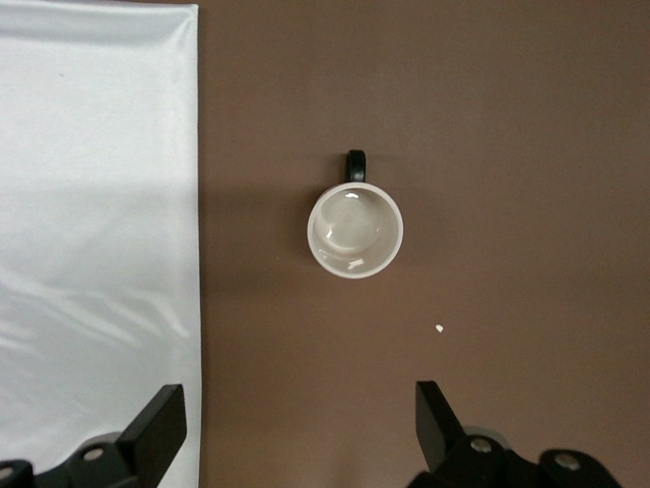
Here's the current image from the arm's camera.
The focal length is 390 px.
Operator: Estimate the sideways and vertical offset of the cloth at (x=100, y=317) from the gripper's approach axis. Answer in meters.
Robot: left: 0.272, down: 0.068
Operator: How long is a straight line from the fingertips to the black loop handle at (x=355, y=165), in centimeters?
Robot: 29.9
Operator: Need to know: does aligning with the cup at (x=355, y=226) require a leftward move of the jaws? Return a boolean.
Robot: false
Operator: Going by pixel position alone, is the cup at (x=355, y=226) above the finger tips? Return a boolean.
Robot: true
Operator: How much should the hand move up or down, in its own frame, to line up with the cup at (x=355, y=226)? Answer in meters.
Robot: up: 0.047
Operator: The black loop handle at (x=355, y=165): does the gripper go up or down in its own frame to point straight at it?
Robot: up
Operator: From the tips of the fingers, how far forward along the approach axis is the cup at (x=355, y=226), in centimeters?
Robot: 31.4
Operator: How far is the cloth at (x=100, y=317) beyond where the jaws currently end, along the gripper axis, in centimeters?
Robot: 32.3
